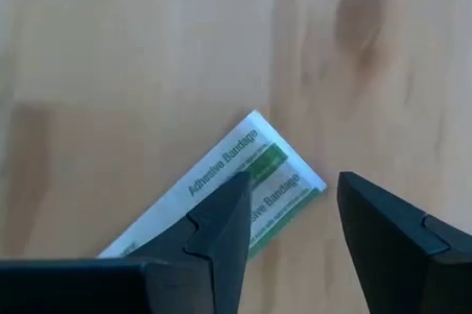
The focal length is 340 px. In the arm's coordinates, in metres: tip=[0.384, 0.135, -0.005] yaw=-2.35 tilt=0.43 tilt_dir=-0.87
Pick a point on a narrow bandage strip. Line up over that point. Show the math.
Narrow bandage strip: at (263, 165)
Going straight down, the gripper lands at: (299, 185)
Gap right in the image ≈ -0.011 m
Gap up in the image ≈ 0.007 m
Image right, in the arm's axes = (cos(yaw), sin(yaw)) = (cos(-2.35), sin(-2.35)) = (-0.703, -0.711)
Image up, in the arm's axes = (-sin(yaw), cos(yaw)) = (0.711, -0.703)
Move = gap right × image right + gap up × image up = -0.011 × (-0.703, -0.711) + 0.007 × (0.711, -0.703) = (0.013, 0.003) m
Target = tip + move = (0.384, 0.135) + (0.013, 0.003) = (0.397, 0.138) m
Distance to move = √(0.013² + 0.003²) = 0.013 m
Lined up already (within 0.02 m)? 0.013 < 0.02, so yes
